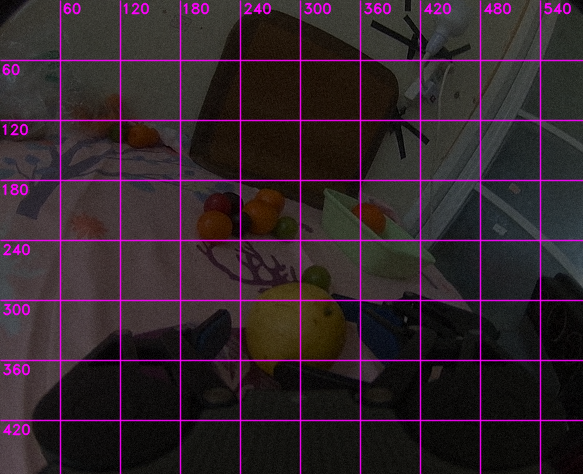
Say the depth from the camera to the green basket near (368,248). 34.2 centimeters
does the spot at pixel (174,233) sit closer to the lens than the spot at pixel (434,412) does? No
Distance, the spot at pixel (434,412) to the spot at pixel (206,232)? 21.9 centimeters
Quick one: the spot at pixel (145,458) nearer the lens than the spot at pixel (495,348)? Yes
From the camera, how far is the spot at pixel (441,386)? 5.6 centimeters
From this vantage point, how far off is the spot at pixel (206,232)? 22.9 centimeters
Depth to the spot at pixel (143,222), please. 20.9 centimeters
